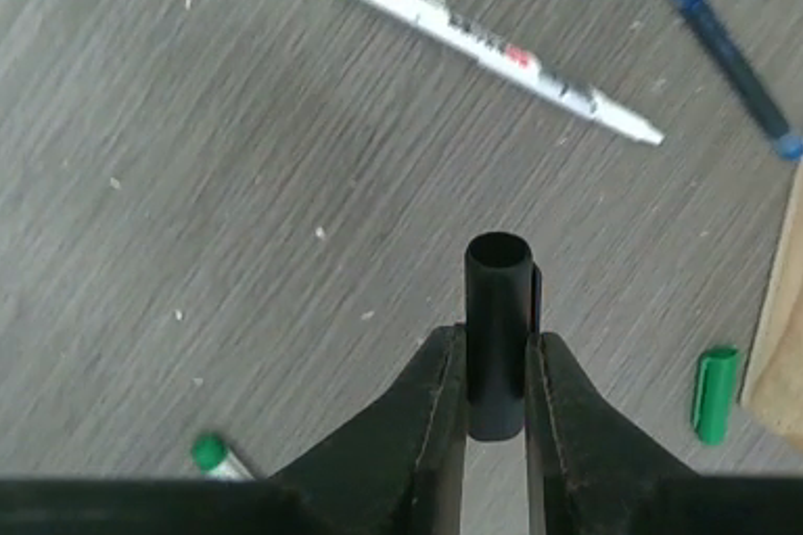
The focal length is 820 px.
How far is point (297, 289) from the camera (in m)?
0.264
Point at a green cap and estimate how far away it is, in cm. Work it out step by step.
Location: (712, 393)
Endpoints: (708, 443), (720, 346)
Span in pixels = √((720 − 708)² + (443 − 346)²) = 98 px
Actual span ≈ 4.2 cm
Depth = focal length × actual span / span in pixels = 820 × 4.2 / 98 = 35.1 cm
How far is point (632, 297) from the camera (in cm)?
31.4
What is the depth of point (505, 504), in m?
0.321
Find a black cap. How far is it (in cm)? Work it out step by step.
Location: (494, 283)
Endpoints: (467, 337), (530, 337)
Span in pixels = 530 − 467 = 63 px
Actual span ≈ 1.0 cm
Depth = focal length × actual span / span in pixels = 820 × 1.0 / 63 = 13.0 cm
